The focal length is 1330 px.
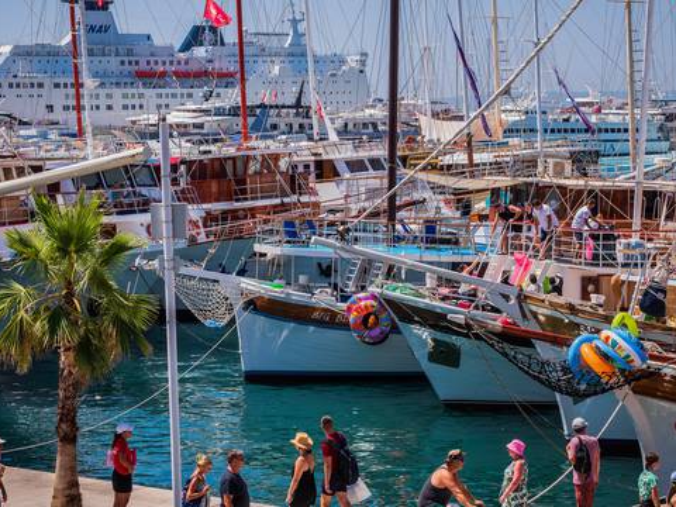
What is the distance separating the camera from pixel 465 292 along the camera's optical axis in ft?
93.1

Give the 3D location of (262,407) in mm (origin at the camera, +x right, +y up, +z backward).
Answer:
(-1632, -3340, -28864)

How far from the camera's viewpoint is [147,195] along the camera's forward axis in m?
40.9

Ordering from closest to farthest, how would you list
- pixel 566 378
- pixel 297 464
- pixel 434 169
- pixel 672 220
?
pixel 297 464 → pixel 566 378 → pixel 672 220 → pixel 434 169

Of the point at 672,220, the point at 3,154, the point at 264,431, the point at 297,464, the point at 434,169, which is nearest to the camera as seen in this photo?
the point at 297,464

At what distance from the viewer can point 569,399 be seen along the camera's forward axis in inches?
949

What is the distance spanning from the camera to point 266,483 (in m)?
22.6

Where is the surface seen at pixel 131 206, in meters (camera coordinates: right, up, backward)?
(-6.28, 1.44, -40.52)

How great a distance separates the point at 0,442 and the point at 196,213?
994 inches

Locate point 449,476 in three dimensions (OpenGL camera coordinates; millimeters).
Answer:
(1232, -2455, -14674)

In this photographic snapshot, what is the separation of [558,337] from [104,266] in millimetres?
9035

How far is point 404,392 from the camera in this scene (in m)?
30.0

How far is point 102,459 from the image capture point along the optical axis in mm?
24359

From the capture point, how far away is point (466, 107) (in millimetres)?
54134

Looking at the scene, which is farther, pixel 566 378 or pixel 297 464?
pixel 566 378

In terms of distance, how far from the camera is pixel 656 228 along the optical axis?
30.4m

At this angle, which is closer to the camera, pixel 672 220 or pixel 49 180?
pixel 49 180

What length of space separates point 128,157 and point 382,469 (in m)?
9.53

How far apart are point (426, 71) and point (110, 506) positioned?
2077 inches

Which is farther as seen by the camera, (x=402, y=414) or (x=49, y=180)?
(x=402, y=414)

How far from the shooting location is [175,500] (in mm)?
15900

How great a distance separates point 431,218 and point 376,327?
5.00 metres

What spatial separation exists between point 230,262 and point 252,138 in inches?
781
